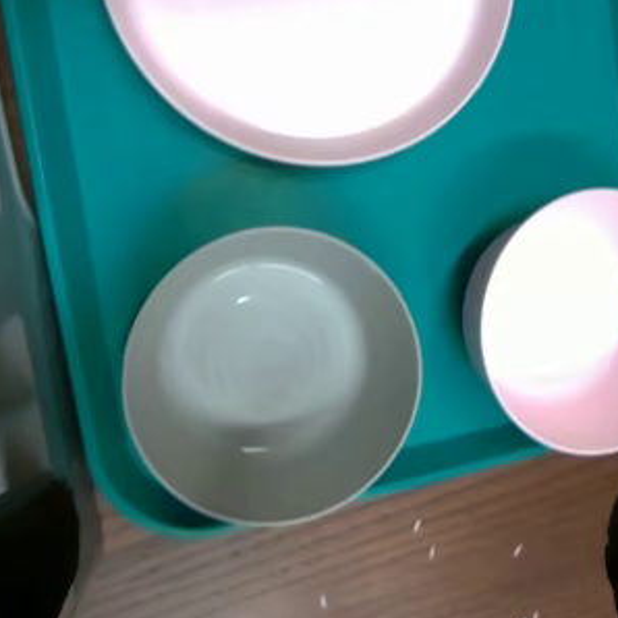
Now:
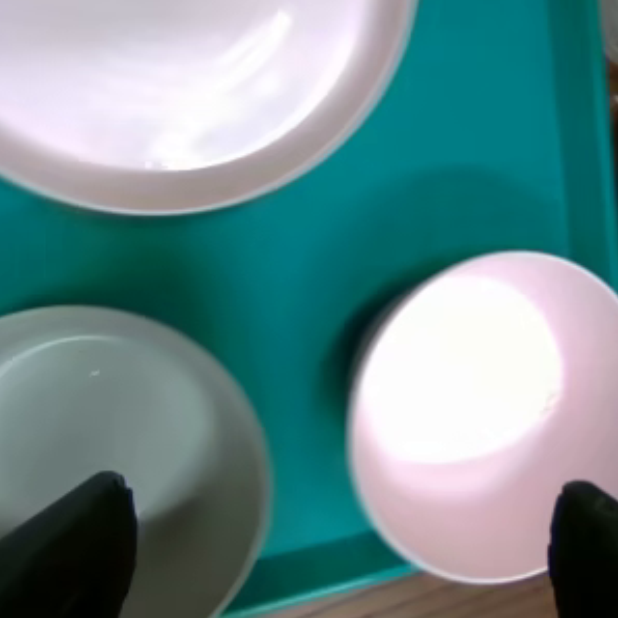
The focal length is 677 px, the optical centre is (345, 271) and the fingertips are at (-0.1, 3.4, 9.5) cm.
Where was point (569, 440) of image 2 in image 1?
out of view
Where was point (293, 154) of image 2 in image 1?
[422, 120]
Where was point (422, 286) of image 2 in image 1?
[522, 223]
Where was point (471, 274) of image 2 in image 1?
[562, 212]
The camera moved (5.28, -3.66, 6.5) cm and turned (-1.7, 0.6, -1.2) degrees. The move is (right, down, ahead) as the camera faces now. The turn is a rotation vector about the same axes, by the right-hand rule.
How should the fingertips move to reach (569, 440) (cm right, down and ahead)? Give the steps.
Match in image 1: out of view, so can't triangulate
Estimated depth: about 27.8 cm
Right of the camera = (x - centre x) * depth / focal length = (569 - 345) * 27.8 / 677 = 9.2 cm
Down from the camera = (y - centre y) * depth / focal length = (440 - 271) * 27.8 / 677 = 6.9 cm
Offset = (right, down, depth) - fingertips = (9.2, 6.9, 27.8) - (-0.1, 3.4, 9.5) = (9.3, 3.5, 18.3) cm
Between the fingers? no
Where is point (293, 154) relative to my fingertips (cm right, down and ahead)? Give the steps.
Match in image 1: (422, 120)
Lens distortion: small
Corrected for the turn = (422, 120) rotated by (1.7, -0.6, 1.2) degrees = (419, 101)
Parallax in x = 419 - 293 = 126 px
Pixels from centre = 419 - 345 = 74 px
Depth = (focal length * move right - pixels from centre * move ahead) / parallax = (677 * 5.28 - 74 * 6.5) / 126 = (3574.56 - 481) / 126 = 3093.56 / 126 = 24.6 cm
Right of the camera = (x - centre x) * depth / focal length = (293 - 345) * 24.6 / 677 = -1.9 cm
Down from the camera = (y - centre y) * depth / focal length = (154 - 271) * 24.6 / 677 = -4.3 cm
Offset = (right, down, depth) - fingertips = (-1.9, -4.3, 24.6) - (-0.1, 3.4, 9.5) = (-1.8, -7.7, 15.1) cm
Between the fingers? no
